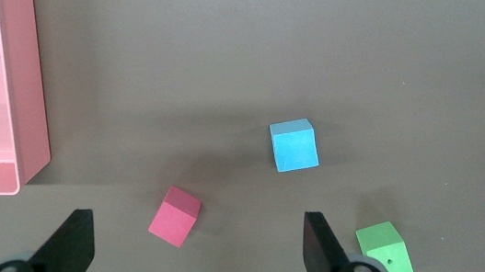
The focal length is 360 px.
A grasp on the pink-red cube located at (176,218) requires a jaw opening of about 5.9 cm.
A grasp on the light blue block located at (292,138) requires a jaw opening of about 6.2 cm.
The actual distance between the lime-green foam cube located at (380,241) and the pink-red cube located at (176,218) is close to 32.8 cm.
